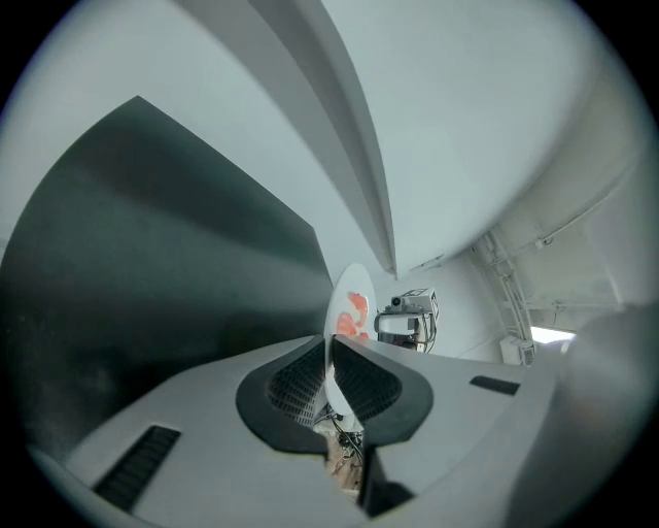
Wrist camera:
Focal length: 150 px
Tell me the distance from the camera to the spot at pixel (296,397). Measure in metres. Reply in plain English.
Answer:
Looks like 0.072 metres.
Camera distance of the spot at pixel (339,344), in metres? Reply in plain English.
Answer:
Roughly 0.096 metres.
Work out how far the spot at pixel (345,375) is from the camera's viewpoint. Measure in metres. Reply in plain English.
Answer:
Roughly 0.089 metres from the viewpoint.
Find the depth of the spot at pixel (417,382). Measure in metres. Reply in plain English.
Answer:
Approximately 0.047 metres.
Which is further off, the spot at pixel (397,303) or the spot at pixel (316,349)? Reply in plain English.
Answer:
The spot at pixel (397,303).
